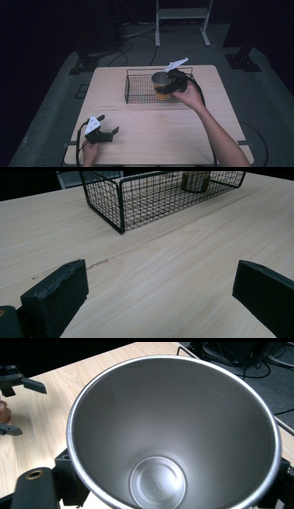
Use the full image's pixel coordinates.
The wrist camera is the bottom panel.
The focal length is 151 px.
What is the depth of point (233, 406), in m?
0.068
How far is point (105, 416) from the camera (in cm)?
7.9
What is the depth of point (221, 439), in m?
0.079
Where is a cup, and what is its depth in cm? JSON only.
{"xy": [173, 428], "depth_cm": 11.4}
